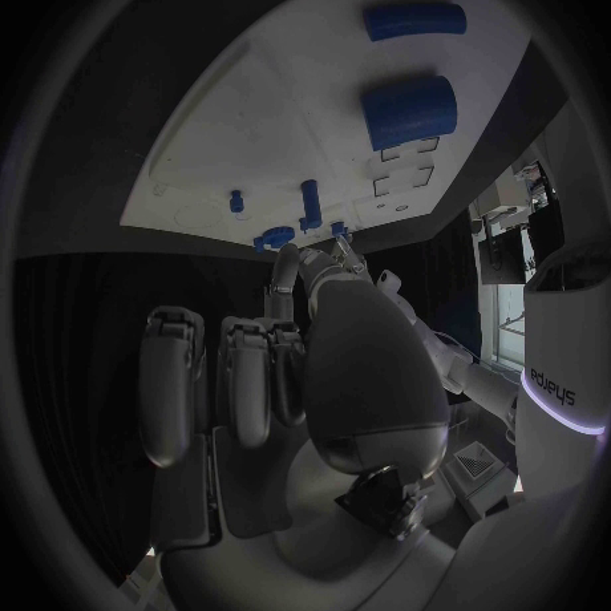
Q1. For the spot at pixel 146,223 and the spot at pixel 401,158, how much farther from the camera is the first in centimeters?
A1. Around 2.9 cm, I think.

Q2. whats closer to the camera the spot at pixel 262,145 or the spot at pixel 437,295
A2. Going with the spot at pixel 262,145.

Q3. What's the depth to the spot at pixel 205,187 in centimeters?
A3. Maybe 13.1 cm.

